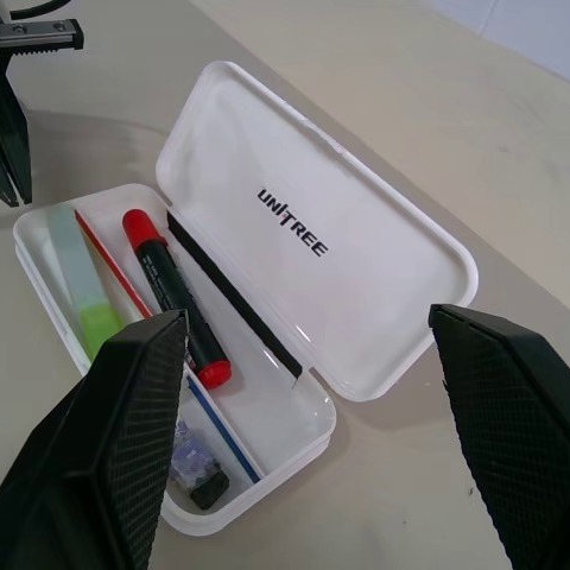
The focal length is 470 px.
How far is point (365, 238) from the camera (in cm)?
22.3
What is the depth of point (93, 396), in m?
0.068
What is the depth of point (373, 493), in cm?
21.7
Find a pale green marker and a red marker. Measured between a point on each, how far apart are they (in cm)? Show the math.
Pale green marker: pixel (97, 320), depth ≈ 22.7 cm
Red marker: pixel (211, 367), depth ≈ 22.5 cm
Difference in the image plane ≈ 6.0 cm
Depth difference = 22.7 − 22.5 = 0.2 cm
Straight-line distance = √(difference in the image plane² + depth difference²) = √(6.0² + 0.2²) = 6.0 cm
